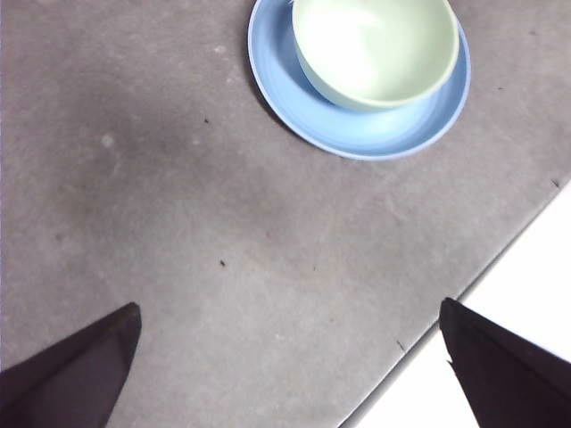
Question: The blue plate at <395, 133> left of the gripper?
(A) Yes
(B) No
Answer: B

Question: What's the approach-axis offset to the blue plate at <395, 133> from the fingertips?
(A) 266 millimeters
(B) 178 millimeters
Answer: A

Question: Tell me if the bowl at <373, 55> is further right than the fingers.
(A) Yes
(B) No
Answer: A

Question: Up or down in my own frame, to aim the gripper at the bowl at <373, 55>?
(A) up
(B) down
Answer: A

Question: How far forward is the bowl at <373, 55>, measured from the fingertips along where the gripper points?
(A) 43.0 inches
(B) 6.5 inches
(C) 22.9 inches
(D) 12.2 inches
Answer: D

